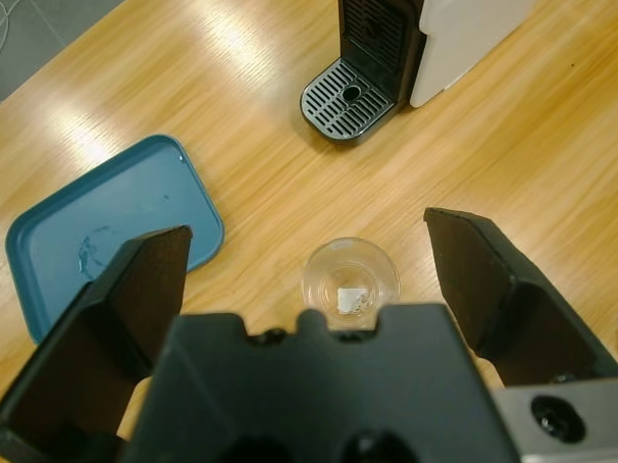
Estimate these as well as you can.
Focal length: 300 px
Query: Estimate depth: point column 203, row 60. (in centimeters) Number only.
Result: 39.5
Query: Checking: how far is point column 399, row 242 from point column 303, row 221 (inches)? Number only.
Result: 3.9
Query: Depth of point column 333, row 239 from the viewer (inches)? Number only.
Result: 12.2
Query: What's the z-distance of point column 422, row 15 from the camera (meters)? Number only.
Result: 0.222
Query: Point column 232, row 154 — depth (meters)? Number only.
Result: 0.354
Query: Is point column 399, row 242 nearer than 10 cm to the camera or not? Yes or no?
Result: No
